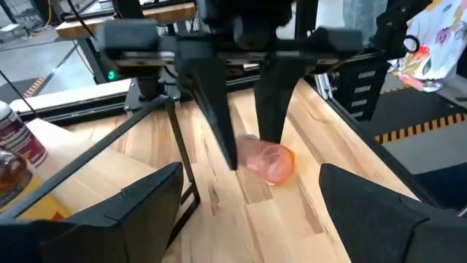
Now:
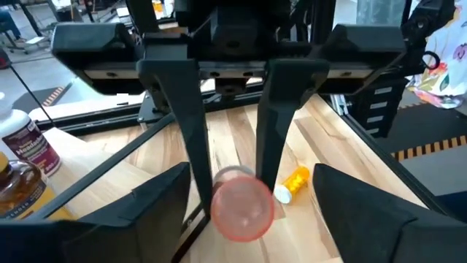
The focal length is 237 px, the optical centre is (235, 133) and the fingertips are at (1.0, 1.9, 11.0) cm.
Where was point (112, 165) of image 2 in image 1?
[97, 151]
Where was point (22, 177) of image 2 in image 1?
[7, 166]
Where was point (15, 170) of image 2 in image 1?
[1, 160]
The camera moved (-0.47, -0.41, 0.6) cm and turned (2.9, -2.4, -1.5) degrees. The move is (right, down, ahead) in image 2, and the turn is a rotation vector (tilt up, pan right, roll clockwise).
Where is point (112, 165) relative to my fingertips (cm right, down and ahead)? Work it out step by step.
Match in image 1: (97, 151)
Lens distortion: small
With the camera's turn undone = (97, 151) rotated by (-2.9, 2.4, 1.5) degrees = (109, 159)
Shift in y = 159 - 165 = -6 px, too small to triangulate
Depth ≈ 17.6 cm
Right of the camera = (x - centre x) × depth / focal length = (112 - 235) × 17.6 / 237 = -9.1 cm
Down from the camera = (y - centre y) × depth / focal length = (165 - 133) × 17.6 / 237 = 2.4 cm
From the fingertips = (right, down, depth) - fingertips = (-9.1, 2.4, 17.6) - (1.0, 1.9, 11.0) = (-10.1, 0.5, 6.6) cm
Between the fingers? no
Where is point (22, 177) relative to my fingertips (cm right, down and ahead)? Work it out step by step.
Match in image 1: (7, 166)
Lens distortion: small
With the camera's turn undone = (7, 166) rotated by (-2.9, 2.4, 1.5) degrees = (23, 171)
Shift in y = 171 - 177 = -6 px, too small to triangulate
Depth ≈ 21.6 cm
Right of the camera ≈ -19.7 cm
Down from the camera ≈ 4.1 cm
From the fingertips = (right, down, depth) - fingertips = (-19.7, 4.1, 21.6) - (1.0, 1.9, 11.0) = (-20.7, 2.2, 10.6) cm
Between the fingers? no
